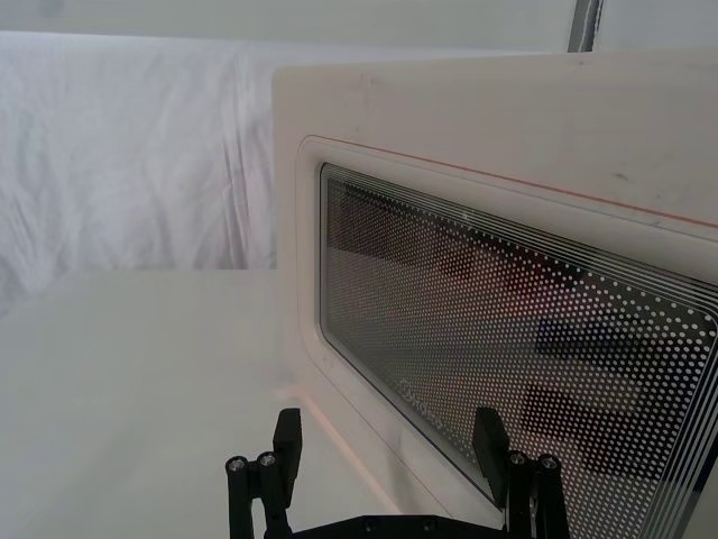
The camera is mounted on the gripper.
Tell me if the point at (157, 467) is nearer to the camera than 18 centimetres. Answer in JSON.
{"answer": false}
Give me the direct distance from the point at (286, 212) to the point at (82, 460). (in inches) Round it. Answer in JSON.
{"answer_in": 9}
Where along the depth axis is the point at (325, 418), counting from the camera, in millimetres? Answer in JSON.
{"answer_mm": 342}
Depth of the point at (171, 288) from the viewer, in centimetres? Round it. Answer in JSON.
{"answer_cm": 57}
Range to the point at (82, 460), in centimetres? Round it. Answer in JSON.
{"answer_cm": 31}
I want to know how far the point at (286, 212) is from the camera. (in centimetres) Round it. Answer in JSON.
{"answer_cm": 32}
